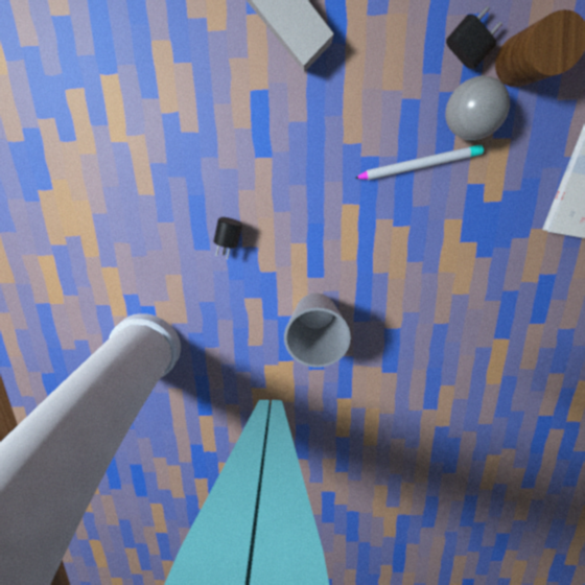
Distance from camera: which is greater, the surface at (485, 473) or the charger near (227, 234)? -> surface at (485, 473)
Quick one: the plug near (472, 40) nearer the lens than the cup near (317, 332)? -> Yes.
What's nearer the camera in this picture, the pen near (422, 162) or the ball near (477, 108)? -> ball
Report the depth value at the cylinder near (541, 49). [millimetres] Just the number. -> 322
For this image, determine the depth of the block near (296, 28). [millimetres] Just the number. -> 349
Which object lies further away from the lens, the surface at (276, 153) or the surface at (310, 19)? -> surface at (276, 153)
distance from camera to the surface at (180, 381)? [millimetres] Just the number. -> 525
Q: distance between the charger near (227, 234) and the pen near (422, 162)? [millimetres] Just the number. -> 226
